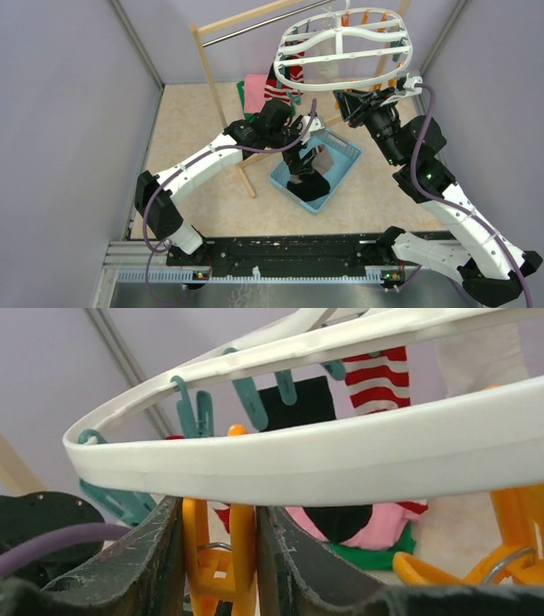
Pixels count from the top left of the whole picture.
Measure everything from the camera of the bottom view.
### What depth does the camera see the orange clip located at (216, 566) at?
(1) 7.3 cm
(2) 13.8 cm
(2)

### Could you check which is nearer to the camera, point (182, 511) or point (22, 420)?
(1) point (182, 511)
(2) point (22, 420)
(1)

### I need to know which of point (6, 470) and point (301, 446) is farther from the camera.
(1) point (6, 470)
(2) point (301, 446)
(1)

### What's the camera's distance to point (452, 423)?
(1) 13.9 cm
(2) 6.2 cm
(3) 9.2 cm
(3)

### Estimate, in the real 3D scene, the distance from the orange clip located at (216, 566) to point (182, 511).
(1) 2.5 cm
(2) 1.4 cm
(1)

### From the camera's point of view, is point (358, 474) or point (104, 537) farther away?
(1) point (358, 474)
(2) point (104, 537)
(2)

